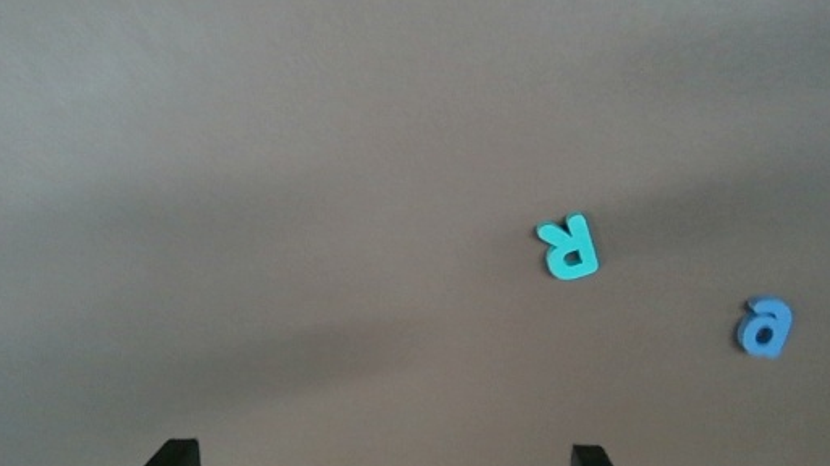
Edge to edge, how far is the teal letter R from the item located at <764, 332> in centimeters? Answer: 8.8
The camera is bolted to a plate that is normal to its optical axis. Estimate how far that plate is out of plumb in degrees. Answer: 74
